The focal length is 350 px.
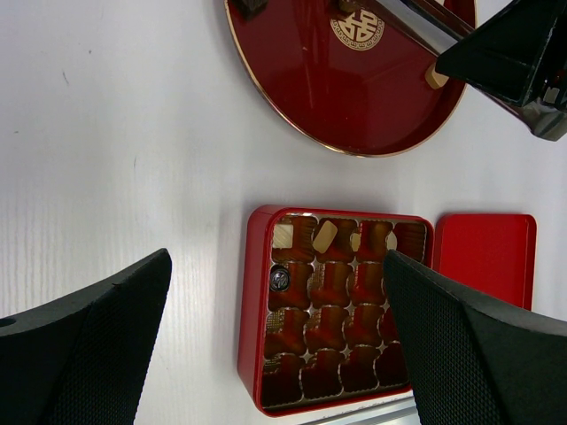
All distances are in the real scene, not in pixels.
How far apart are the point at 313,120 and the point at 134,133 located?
0.168m

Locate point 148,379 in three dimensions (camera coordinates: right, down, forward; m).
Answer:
(-0.122, 0.148, 0.309)

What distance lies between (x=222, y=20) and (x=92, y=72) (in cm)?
12.2

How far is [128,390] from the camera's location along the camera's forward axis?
10.7 centimetres

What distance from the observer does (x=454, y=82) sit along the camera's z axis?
40.7cm

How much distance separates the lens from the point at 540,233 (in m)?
0.512

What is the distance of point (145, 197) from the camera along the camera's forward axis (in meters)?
0.299

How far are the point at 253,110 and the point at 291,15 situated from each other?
10.2cm

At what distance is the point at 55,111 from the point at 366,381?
369 mm

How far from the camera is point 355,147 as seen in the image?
36.9cm

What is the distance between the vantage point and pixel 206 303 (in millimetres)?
326

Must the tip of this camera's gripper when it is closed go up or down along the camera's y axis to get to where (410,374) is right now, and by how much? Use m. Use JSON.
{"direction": "down", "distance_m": 0.038}

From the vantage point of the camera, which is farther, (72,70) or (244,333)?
(244,333)

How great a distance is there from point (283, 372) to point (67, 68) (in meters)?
0.322

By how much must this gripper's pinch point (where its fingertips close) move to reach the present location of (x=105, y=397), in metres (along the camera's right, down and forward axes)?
(-0.045, 0.031, -0.057)

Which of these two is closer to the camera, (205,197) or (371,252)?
(205,197)

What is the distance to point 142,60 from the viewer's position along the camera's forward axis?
0.953ft

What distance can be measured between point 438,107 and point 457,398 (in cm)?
38.5

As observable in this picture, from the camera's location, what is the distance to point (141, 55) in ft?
0.951

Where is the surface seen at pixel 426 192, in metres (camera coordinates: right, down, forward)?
(0.172, -0.027, 0.420)

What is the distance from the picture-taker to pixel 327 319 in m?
0.356

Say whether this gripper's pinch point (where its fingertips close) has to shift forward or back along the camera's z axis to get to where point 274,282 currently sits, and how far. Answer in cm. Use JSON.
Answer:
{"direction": "forward", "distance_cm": 18.5}

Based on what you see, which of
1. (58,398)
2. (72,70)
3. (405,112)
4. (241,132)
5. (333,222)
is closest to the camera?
(58,398)

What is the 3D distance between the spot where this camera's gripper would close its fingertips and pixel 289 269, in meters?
0.195

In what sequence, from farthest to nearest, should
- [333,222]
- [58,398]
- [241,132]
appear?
[333,222] → [241,132] → [58,398]

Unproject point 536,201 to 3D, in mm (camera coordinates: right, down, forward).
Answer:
(369, -19, 504)

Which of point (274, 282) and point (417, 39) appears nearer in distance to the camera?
point (417, 39)
